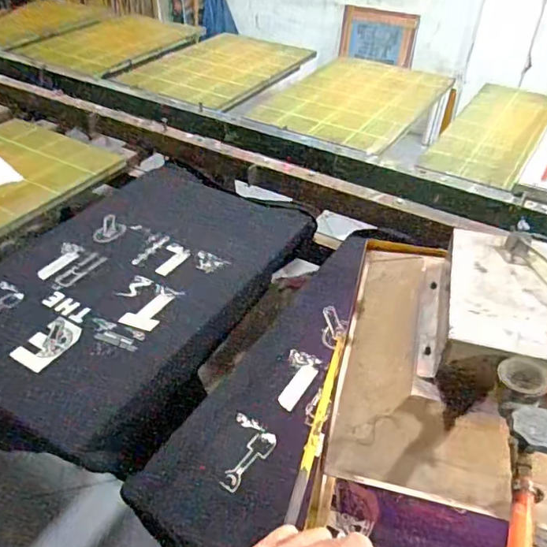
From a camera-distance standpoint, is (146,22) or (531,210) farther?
(146,22)

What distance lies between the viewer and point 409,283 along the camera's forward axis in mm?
754

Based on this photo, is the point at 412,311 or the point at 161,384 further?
the point at 161,384

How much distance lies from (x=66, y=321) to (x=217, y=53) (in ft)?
4.12

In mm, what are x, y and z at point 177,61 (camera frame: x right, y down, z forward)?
(-313, -691, 1717)

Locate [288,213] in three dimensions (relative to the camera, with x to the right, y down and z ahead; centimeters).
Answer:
(3.1, -12.6, 111.2)

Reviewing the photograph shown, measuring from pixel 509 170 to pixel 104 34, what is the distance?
1589 mm

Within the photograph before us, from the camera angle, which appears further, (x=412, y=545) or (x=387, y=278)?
(x=387, y=278)

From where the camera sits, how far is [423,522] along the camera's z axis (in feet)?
1.95

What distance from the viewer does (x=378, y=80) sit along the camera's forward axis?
1.61 meters

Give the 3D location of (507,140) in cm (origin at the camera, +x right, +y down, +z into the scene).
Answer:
(57.3, -32.6, 129.4)

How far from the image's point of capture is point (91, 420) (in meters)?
0.70

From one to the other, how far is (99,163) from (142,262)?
0.51 meters

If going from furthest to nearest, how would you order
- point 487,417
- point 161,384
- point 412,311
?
point 161,384
point 412,311
point 487,417

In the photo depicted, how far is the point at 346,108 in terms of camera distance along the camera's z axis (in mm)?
1469

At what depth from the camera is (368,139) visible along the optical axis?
4.284ft

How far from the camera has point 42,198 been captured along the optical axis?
1146 millimetres

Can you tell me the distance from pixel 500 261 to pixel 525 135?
82.4 cm

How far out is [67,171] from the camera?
4.106 feet

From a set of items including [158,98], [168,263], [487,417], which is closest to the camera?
[487,417]

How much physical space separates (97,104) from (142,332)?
2.747ft

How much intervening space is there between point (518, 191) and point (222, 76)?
0.96 metres

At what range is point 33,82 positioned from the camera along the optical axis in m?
1.56
